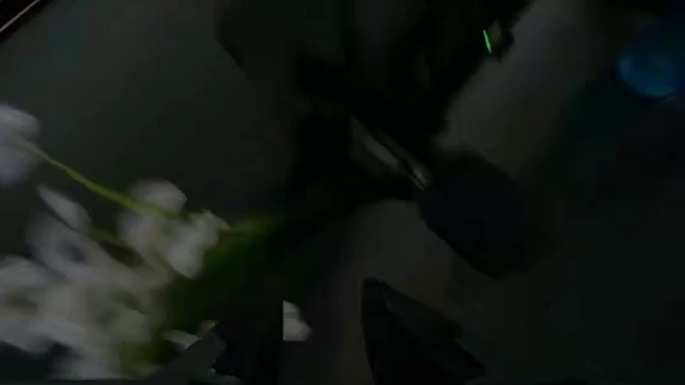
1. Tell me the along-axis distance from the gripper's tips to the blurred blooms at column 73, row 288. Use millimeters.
About 183 millimeters, forward only.
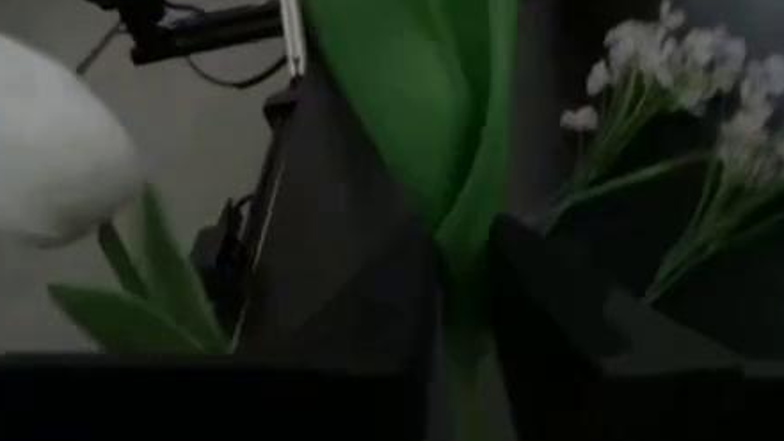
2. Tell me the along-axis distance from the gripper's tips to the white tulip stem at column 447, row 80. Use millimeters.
About 7 millimeters, forward only.
